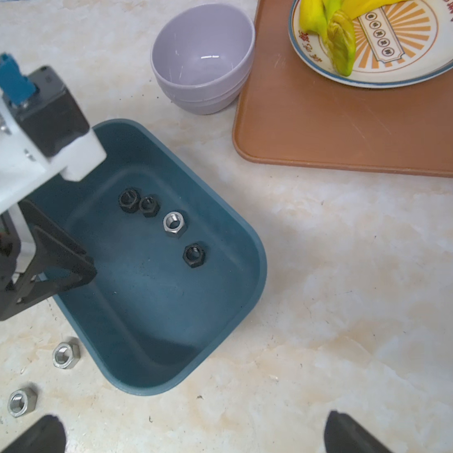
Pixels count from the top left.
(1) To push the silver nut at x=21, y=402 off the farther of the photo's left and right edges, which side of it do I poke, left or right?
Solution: left
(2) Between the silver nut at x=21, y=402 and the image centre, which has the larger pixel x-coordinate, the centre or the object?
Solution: the centre
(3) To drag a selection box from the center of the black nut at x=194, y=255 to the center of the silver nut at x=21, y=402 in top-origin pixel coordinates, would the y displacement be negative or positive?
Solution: positive
